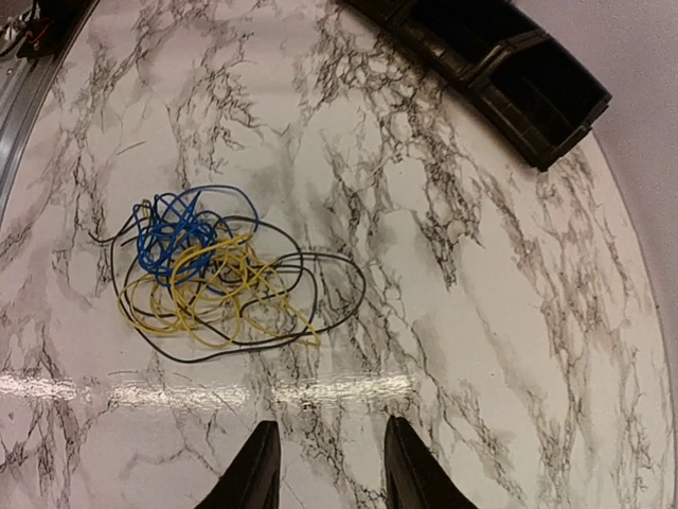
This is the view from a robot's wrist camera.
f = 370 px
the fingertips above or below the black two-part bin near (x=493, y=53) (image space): Below.
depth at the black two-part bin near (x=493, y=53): 31.7cm.
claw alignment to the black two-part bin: 17.0cm to the right, 13.4cm up.
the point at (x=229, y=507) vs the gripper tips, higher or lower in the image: Lower.
